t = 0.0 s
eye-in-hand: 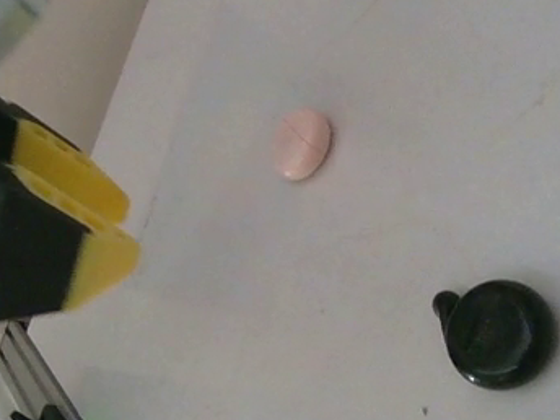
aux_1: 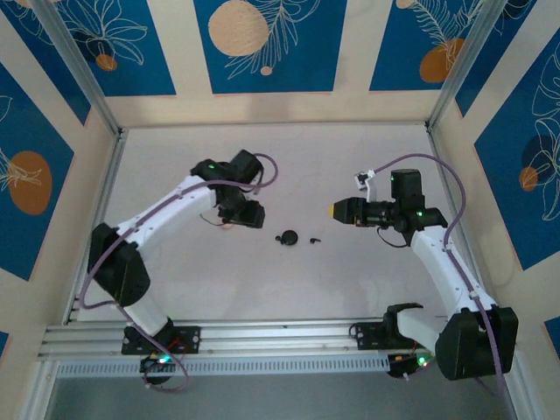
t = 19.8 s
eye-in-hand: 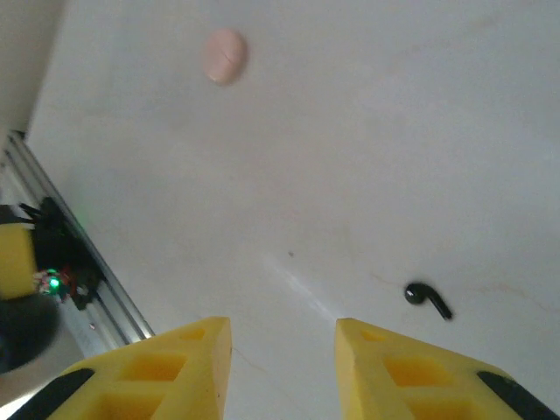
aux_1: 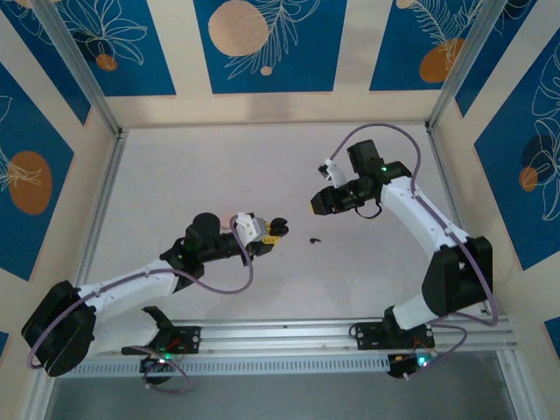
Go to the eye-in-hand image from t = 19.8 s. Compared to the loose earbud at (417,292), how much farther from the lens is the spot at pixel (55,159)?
31.9 cm
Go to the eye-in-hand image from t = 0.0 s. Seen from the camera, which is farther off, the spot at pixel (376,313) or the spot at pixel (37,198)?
the spot at pixel (376,313)
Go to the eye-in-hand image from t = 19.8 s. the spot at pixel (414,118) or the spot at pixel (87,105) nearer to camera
the spot at pixel (414,118)
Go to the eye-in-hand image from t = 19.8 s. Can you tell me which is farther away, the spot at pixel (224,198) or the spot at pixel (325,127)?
the spot at pixel (224,198)
